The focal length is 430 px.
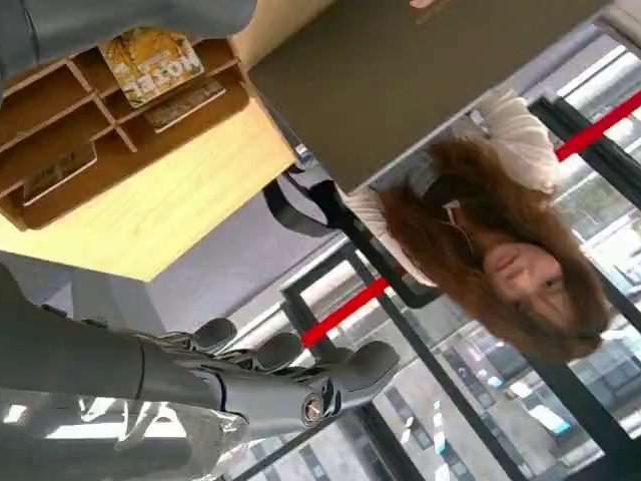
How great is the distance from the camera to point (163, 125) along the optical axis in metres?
0.284

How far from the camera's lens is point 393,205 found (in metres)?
1.043

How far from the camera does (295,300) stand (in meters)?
3.982

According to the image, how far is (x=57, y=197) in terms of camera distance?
0.999ft

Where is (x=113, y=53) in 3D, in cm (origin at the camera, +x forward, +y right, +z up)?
(26.8, -13.4, 12.1)

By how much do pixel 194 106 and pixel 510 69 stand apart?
24.4cm

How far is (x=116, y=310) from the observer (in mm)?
1338

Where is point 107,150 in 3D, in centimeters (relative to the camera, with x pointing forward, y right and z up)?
(31.8, -16.3, 6.9)

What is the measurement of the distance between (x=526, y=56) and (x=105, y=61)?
0.311 meters

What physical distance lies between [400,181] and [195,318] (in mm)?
2760

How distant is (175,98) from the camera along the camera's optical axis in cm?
30.5

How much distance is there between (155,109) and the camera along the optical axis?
0.304 m

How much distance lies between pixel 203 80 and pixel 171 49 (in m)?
0.034

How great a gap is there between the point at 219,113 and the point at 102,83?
8.5 cm

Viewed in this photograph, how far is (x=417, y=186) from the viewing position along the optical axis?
1.027 m

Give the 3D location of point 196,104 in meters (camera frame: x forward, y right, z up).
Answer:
(0.289, -0.085, 0.093)

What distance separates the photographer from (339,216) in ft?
4.397
